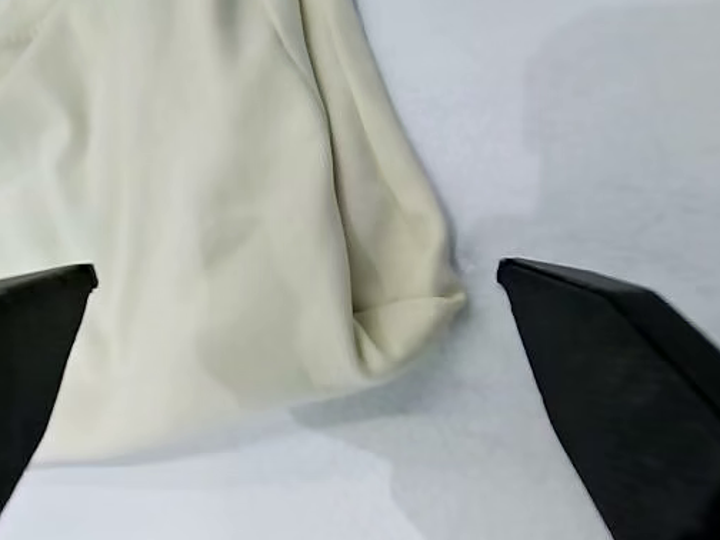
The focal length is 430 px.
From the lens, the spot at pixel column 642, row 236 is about 9.9 cm away.
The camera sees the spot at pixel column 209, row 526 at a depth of 13.5 cm.
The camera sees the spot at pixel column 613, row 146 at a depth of 10.3 cm.
